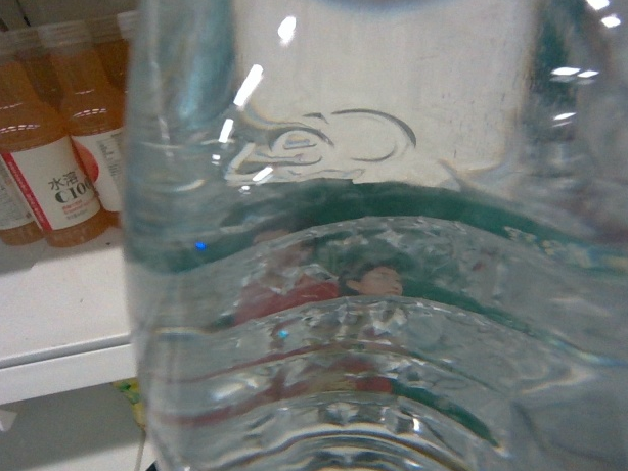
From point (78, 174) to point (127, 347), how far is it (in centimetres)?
20.5

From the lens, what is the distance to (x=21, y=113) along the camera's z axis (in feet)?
1.201

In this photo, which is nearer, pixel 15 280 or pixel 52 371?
pixel 52 371

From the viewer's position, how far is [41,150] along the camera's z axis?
0.376 m

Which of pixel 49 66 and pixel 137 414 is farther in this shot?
pixel 137 414

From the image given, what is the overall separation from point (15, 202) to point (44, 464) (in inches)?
14.69

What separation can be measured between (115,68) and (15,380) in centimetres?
28.5

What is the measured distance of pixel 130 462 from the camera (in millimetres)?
537

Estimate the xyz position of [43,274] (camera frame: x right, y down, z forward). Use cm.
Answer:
(-25.9, 3.7, 38.9)

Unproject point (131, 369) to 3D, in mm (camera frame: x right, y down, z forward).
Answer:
(-140, 103, 309)

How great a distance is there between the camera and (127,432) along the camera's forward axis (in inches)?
22.55

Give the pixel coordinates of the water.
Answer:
(391,297)

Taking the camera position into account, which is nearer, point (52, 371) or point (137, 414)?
point (52, 371)

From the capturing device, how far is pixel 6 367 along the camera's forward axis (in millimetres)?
297

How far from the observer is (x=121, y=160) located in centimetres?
40.5

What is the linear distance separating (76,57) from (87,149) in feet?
0.268

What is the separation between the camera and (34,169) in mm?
379

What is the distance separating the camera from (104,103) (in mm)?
387

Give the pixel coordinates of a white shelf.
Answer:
(53, 297)
